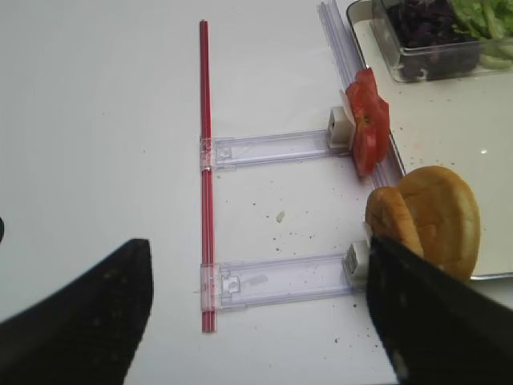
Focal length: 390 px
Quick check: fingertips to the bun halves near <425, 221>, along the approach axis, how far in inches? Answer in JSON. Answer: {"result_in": 5.9}
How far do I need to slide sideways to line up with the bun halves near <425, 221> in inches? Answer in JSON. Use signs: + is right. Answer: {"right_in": 4.8}
